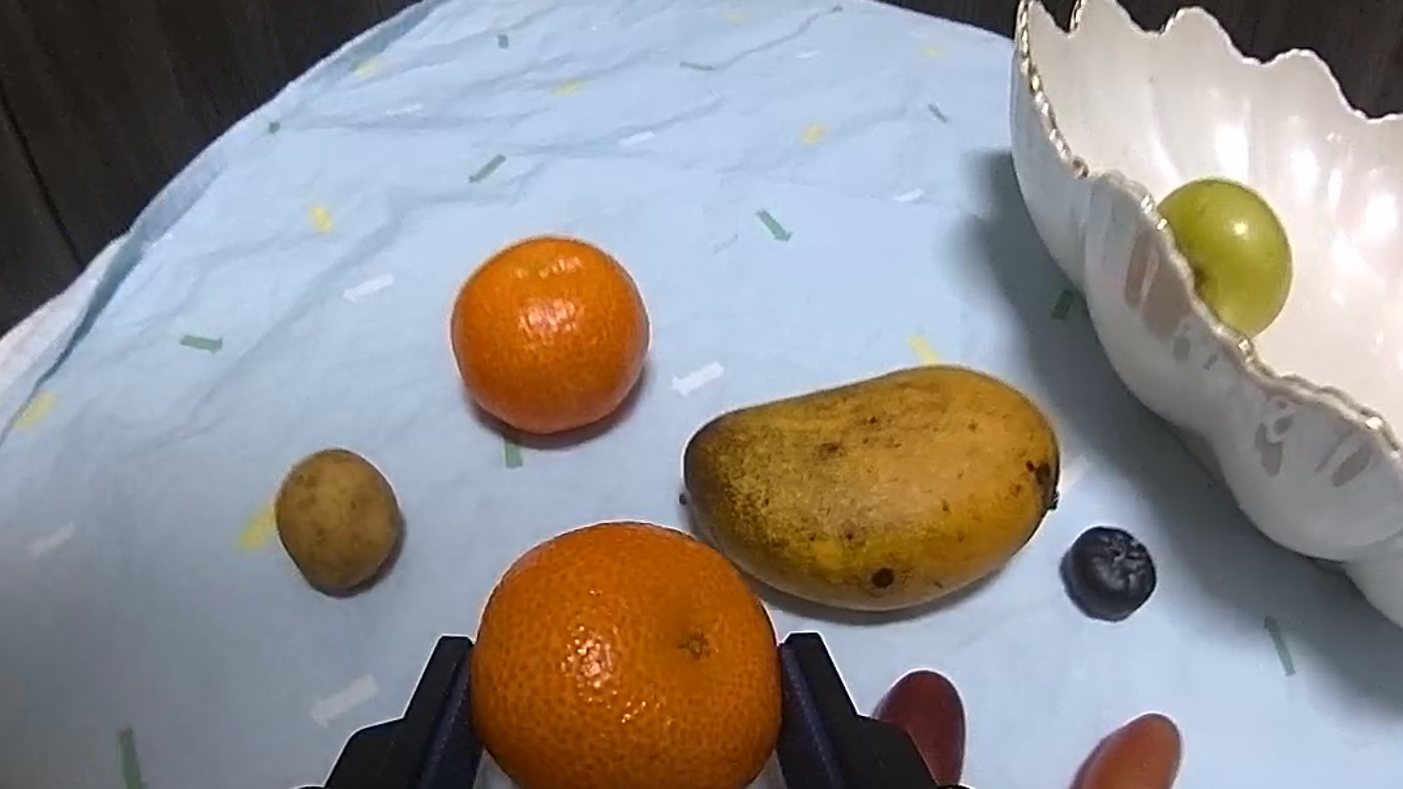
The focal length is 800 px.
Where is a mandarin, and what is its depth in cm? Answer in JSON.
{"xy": [626, 690], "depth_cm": 9.7}
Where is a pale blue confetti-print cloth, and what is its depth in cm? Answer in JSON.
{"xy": [68, 620], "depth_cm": 14.9}
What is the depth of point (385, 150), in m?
0.267
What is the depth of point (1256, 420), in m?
0.119
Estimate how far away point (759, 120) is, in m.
0.280
